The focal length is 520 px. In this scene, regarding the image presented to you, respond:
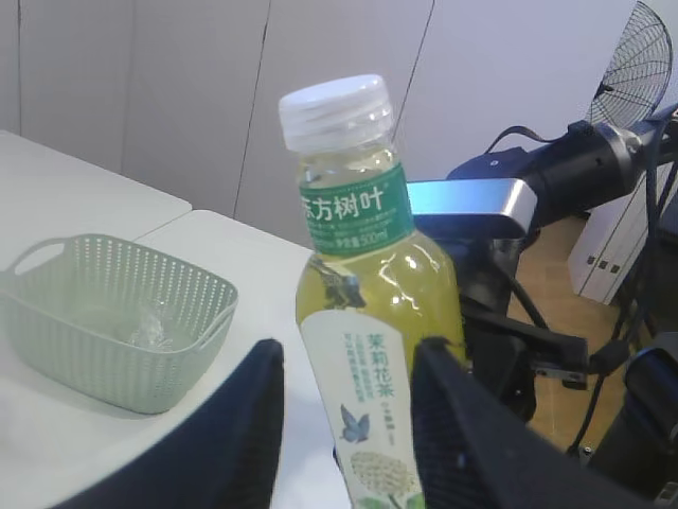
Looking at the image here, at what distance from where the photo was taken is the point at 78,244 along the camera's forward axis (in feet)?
1.944

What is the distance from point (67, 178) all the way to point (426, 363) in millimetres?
954

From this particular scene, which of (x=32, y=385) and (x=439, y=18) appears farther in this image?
(x=439, y=18)

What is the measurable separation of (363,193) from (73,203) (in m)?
0.790

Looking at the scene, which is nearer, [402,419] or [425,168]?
[402,419]

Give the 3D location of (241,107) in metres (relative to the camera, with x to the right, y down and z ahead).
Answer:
(-0.254, -0.333, 1.343)

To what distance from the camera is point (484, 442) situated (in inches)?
3.03

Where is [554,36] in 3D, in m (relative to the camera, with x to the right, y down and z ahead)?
(0.444, -0.414, 1.085)

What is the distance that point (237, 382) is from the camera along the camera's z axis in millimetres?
96

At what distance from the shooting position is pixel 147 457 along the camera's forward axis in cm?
7.4

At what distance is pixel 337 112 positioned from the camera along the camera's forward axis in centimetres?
17.8

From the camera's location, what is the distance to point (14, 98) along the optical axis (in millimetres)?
1136

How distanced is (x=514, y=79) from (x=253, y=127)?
0.642 m

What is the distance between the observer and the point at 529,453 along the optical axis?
74 millimetres

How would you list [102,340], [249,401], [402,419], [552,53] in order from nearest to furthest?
[249,401]
[402,419]
[102,340]
[552,53]

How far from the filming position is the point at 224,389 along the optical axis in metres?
0.094

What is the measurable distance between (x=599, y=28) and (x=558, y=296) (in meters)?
1.619
